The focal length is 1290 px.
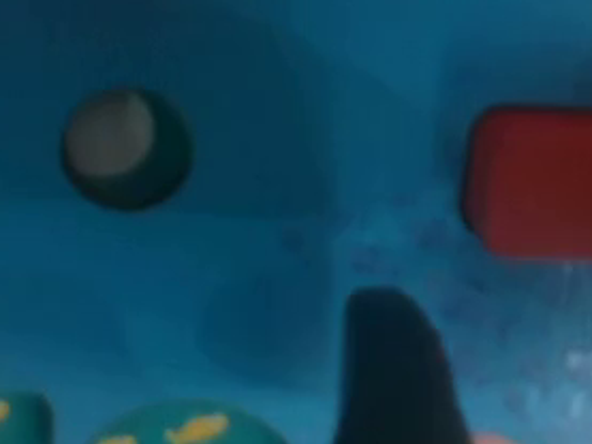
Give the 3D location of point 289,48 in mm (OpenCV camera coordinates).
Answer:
(-1, -17, 126)

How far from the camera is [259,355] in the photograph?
13.9 centimetres

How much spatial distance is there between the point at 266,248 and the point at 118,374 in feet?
0.070

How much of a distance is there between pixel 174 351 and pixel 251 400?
0.010 metres

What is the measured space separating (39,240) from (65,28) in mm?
23

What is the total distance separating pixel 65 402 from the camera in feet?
0.458

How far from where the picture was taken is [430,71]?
128 millimetres

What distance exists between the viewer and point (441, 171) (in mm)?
132

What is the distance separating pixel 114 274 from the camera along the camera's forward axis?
13.4 cm

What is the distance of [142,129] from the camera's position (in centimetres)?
12.8

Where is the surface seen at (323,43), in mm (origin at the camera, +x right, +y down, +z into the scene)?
(3, -17, 126)

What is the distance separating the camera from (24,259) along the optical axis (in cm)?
13.3

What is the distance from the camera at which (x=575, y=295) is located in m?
0.138

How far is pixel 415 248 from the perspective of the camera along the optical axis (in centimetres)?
13.5

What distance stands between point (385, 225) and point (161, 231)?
0.023 m

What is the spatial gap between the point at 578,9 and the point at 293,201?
0.109 ft

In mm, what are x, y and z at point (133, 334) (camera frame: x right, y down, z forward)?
(-17, 12, 137)

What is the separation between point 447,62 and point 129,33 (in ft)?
0.103
